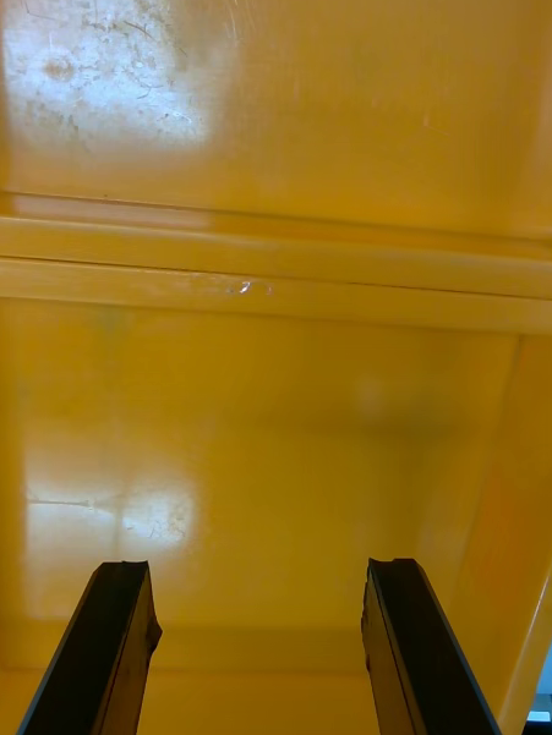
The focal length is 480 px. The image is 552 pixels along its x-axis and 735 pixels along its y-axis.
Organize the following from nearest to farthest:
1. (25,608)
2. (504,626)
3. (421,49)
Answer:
(421,49) → (504,626) → (25,608)

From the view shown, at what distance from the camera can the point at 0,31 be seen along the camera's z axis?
0.651 feet

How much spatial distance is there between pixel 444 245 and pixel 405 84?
78mm

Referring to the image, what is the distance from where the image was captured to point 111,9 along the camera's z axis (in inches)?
7.84

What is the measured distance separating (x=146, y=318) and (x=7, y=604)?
0.695ft

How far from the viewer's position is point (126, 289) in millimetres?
183

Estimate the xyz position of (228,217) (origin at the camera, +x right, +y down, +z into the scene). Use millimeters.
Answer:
(-23, -73, 230)

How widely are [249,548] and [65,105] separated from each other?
10.34 inches

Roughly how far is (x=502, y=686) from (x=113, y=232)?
31.1cm

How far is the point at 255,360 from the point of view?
0.261 metres

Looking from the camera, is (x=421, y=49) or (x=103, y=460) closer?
(x=421, y=49)

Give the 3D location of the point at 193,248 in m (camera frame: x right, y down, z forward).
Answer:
(-0.031, -0.045, 0.180)

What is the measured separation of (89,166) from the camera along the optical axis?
0.221 metres

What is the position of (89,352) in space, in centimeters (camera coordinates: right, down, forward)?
(-9.9, -0.8, 25.2)

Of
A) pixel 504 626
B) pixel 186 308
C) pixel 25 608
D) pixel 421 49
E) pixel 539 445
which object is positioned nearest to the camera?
pixel 186 308

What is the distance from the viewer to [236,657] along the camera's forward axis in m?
0.334

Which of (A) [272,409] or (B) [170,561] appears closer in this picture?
(A) [272,409]

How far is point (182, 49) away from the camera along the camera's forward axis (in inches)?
8.15

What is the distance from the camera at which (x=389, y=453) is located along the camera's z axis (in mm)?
287

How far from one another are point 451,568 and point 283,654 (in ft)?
0.424

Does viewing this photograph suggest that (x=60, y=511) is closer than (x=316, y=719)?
Yes

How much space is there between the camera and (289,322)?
10.01 inches

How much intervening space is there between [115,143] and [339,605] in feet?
1.010
